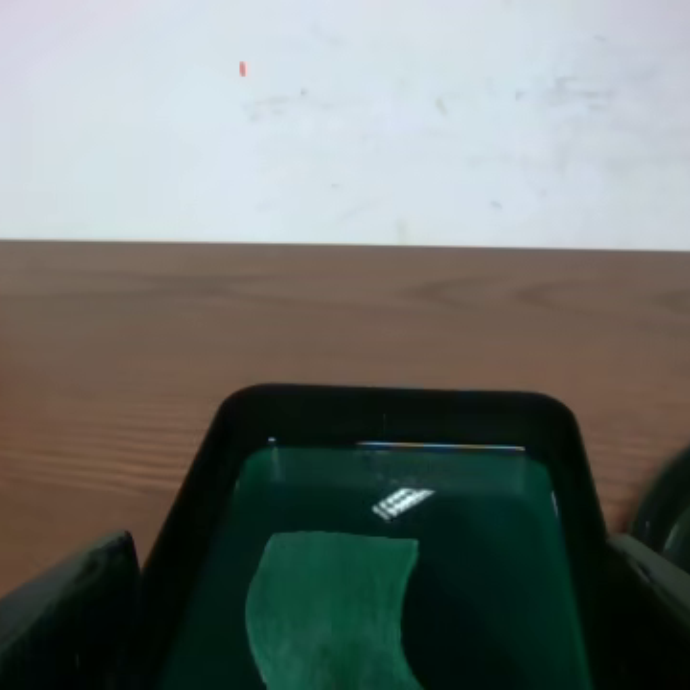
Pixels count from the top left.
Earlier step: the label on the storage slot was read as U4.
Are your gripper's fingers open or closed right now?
Your gripper is open, with its fingers spread apart at the two sides of the view.
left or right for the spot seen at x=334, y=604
left
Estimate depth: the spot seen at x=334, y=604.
roughly 0.241 m
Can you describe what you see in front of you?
A black rectangular tray with a dark green interior sits on a brown wood-grain surface, and a flat green piece with curved sides lies in it. Part of another dark, rounded object shows at the right edge. Behind the surface is a whitish area with a few marks, including a small red one.
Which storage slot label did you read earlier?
The storage slot label read earlier was U4.
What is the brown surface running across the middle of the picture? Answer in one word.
Table
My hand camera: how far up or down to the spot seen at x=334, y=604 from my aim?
down 0.124 m
